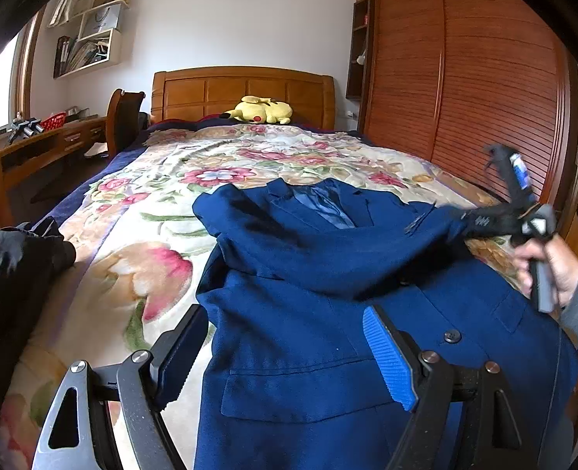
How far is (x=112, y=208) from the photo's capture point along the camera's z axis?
409 millimetres

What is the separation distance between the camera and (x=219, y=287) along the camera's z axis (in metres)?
0.247

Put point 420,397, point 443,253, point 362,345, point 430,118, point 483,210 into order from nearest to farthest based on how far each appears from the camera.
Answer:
point 420,397 → point 362,345 → point 483,210 → point 443,253 → point 430,118

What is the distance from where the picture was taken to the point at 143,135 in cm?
115.5

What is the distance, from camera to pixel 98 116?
4.226 feet

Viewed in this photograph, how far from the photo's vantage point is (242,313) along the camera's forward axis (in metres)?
0.211

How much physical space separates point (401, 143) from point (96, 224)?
1479 millimetres

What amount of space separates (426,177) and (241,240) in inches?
30.28

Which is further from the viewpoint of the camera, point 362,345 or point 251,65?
point 251,65

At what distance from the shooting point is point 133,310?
21.0cm

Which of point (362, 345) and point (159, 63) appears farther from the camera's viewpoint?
point (159, 63)

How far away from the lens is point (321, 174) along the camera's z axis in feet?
2.229

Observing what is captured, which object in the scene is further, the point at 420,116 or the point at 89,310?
the point at 420,116

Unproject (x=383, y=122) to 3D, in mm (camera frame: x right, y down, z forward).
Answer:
(628, -751, 1377)

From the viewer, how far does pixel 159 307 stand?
22.1 centimetres

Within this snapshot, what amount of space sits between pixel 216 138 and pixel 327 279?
113.6cm

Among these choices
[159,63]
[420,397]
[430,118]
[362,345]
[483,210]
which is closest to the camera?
[420,397]

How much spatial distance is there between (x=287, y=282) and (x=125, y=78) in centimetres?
204.7

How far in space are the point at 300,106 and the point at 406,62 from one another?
0.894 m

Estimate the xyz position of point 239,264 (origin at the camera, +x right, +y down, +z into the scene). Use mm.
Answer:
(-57, 34, 268)

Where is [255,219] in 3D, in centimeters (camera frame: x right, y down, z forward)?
(-3.9, -1.8, 28.0)

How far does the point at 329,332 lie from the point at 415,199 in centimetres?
53.7

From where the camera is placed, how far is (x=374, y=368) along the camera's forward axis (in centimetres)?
16.0
